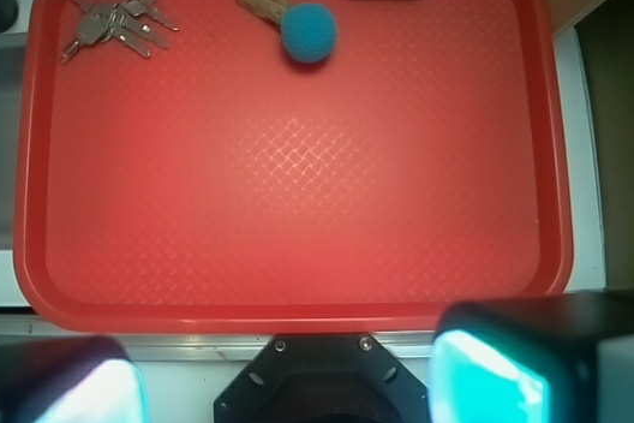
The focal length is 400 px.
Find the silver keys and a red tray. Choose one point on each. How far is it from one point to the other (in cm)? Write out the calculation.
Silver keys: at (113, 22), depth ≈ 30.0 cm
Red tray: at (286, 311), depth ≈ 27.8 cm
Difference across the image ≈ 25.8 cm
Depth difference = 30.0 − 27.8 = 2.2 cm
Straight-line distance = √(difference across the image² + depth difference²) = √(25.8² + 2.2²) = 25.9 cm
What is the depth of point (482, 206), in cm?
29.5
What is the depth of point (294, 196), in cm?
29.3
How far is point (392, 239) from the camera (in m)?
0.291
